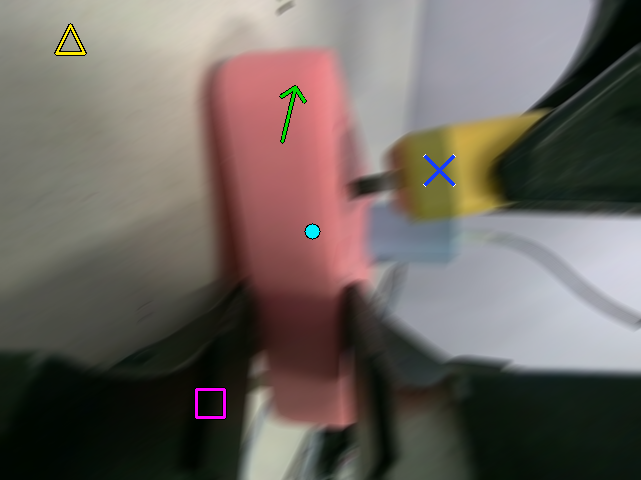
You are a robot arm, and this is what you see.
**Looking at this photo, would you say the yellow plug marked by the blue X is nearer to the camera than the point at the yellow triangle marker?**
No

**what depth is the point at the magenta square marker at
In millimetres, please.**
79 millimetres

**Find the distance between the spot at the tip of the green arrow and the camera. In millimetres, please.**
102 millimetres

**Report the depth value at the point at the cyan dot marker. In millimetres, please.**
115 millimetres

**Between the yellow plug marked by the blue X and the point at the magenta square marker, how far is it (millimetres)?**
86 millimetres

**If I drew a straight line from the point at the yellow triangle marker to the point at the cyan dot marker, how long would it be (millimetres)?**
71 millimetres

